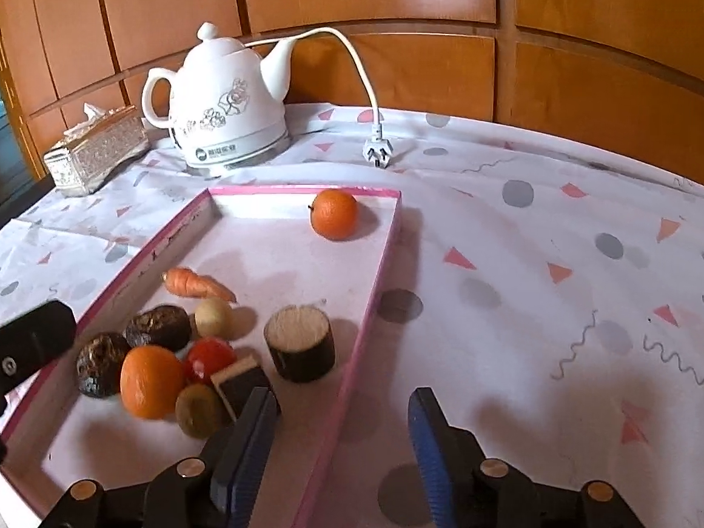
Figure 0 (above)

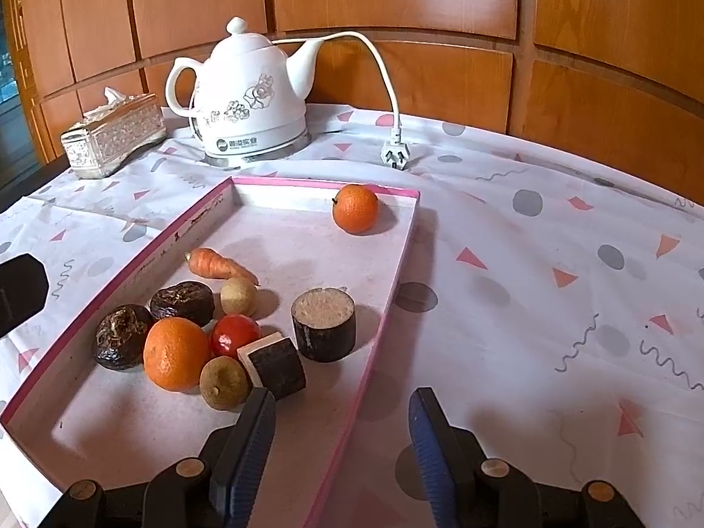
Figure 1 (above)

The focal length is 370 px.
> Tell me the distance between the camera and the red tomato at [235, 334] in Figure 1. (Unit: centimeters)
19.4 cm.
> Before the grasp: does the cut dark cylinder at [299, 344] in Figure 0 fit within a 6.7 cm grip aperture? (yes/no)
Yes.
